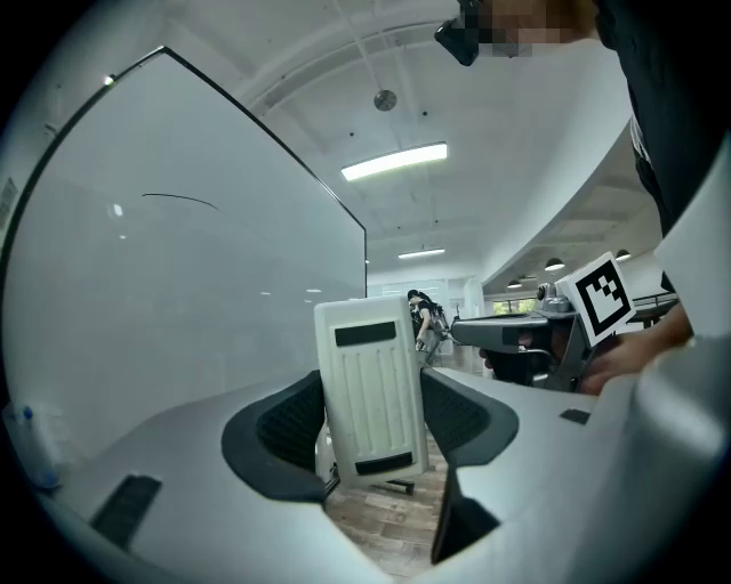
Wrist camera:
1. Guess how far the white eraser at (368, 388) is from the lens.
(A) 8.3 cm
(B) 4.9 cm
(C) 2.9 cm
(A)
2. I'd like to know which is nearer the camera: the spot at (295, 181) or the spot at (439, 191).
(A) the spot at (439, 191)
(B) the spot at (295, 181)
(B)
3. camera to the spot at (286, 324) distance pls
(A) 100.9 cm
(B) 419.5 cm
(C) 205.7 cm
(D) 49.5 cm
(D)
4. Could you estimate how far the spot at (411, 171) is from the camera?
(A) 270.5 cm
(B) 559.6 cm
(A)
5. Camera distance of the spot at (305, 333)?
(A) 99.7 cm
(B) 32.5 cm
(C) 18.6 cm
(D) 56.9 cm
(D)
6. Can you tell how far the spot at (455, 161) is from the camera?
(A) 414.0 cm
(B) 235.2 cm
(B)
